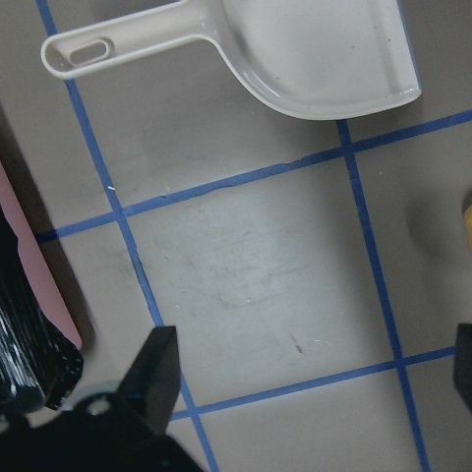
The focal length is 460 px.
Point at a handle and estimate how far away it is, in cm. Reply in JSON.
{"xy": [88, 49], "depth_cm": 43.8}
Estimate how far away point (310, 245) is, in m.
0.490
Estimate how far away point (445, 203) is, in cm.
47.9
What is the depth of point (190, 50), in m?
0.448
